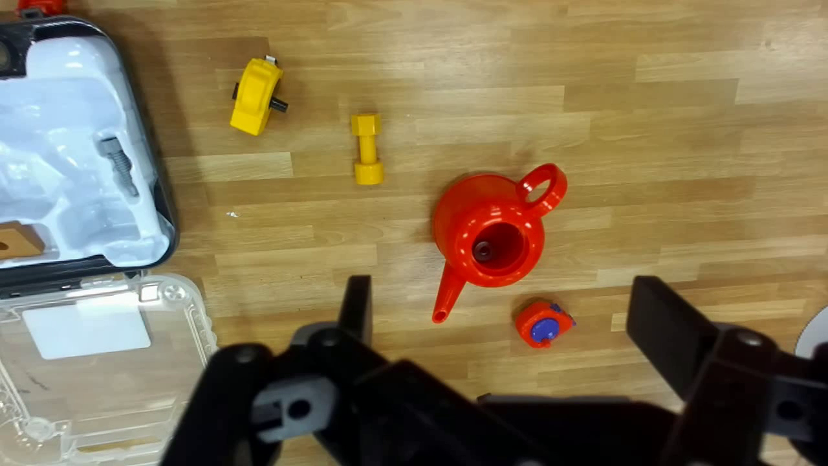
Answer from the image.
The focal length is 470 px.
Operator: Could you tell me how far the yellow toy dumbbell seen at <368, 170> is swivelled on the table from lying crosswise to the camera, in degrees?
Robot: 90
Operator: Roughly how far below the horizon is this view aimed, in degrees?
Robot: 66
